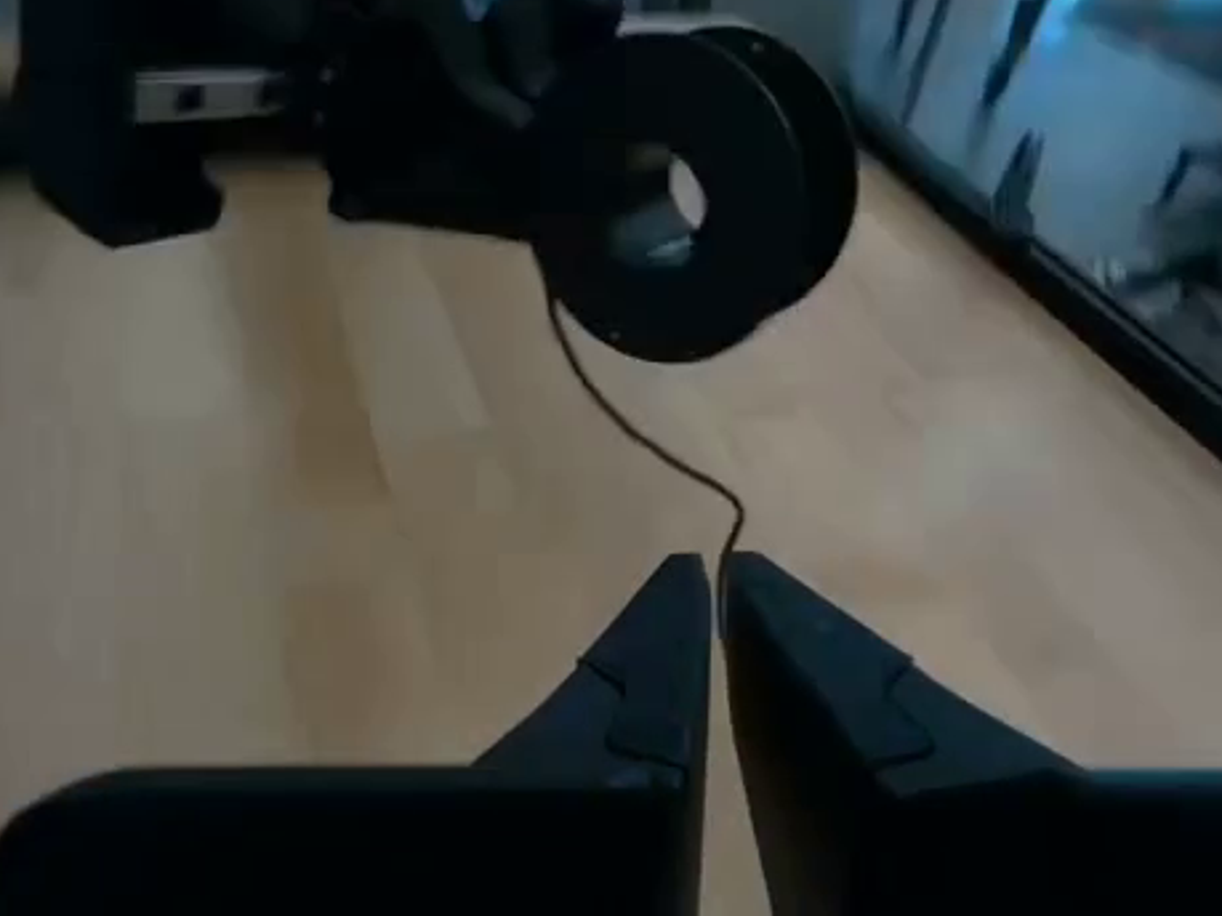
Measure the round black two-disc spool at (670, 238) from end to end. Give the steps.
Actual size ≈ 6.8 cm
Endpoints: (665, 35), (674, 360)
Size in the image = √((674 - 665)² + (360 - 35)²) = 325 px
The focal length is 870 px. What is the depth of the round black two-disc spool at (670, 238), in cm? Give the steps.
Distance = focal length · actual size / size in the image = 870 · 6.8 / 325 = 18.2 cm
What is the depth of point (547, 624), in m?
0.28
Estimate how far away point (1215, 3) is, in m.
3.58
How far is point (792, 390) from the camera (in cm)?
37.7
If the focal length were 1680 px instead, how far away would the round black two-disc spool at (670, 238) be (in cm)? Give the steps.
Distance = focal length · actual size / size in the image = 1680 · 6.8 / 325 = 35.2 cm
